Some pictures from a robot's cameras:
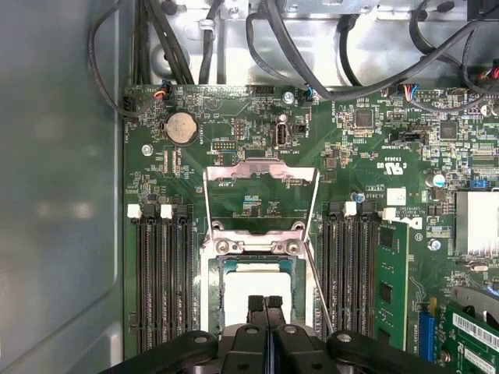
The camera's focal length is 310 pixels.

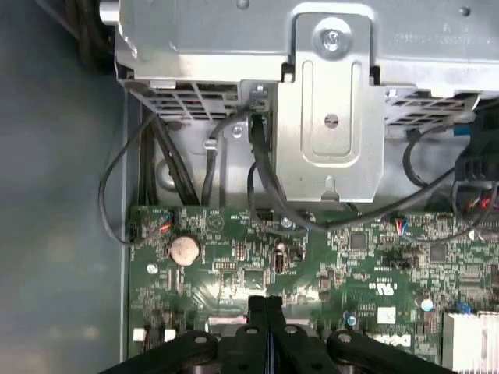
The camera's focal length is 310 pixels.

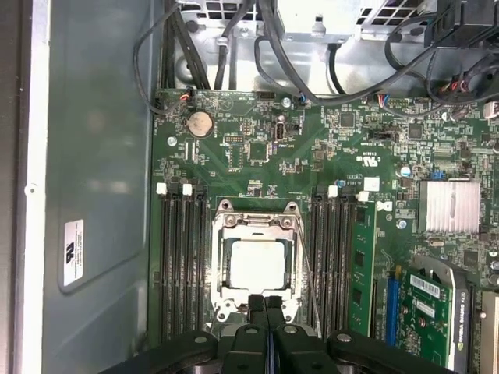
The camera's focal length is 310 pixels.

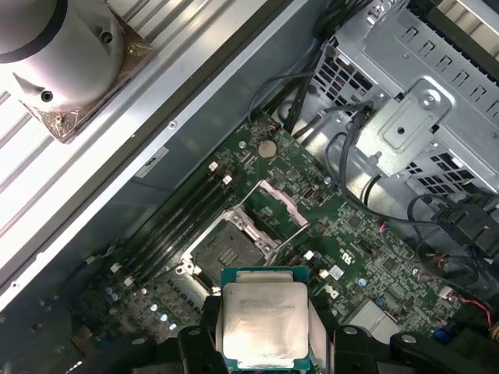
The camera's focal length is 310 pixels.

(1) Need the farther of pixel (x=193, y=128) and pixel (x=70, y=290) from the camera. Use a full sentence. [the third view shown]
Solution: Of pixel (x=193, y=128) and pixel (x=70, y=290), the camera is farther from pixel (x=193, y=128).
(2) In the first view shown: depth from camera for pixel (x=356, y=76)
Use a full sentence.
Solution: Pixel (x=356, y=76) appears at a camera distance of 22.1 centimeters.
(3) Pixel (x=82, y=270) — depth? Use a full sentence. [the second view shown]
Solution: The camera sees pixel (x=82, y=270) at a depth of 16.0 centimeters.
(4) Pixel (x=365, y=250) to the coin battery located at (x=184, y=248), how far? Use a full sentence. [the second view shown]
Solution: Taking depth into account, pixel (x=365, y=250) and the coin battery located at (x=184, y=248) are 12.7 centimeters apart.
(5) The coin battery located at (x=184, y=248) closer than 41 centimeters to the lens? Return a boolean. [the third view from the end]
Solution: true
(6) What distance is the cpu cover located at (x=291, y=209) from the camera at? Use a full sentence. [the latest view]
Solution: The depth of the cpu cover located at (x=291, y=209) is 33.4 centimeters.
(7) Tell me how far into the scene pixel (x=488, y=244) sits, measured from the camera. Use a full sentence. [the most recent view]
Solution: The estimated depth of pixel (x=488, y=244) from the camera is 25.6 centimeters.
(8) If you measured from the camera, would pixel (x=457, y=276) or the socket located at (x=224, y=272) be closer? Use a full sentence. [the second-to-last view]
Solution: Checking pixel (x=457, y=276) against the socket located at (x=224, y=272), the one with less depth is pixel (x=457, y=276).
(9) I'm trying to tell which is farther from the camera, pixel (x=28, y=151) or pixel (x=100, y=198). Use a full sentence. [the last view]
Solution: Out of pixel (x=28, y=151) and pixel (x=100, y=198), the one further from the camera is pixel (x=28, y=151).
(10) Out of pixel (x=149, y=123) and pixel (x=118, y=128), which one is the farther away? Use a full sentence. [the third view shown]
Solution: Checking pixel (x=149, y=123) against pixel (x=118, y=128), the farther from the camera turns out to be pixel (x=149, y=123).
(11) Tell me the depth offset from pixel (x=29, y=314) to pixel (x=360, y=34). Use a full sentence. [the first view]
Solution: Compared with pixel (x=29, y=314), pixel (x=360, y=34) is farther from the lens by 10.0 centimeters.
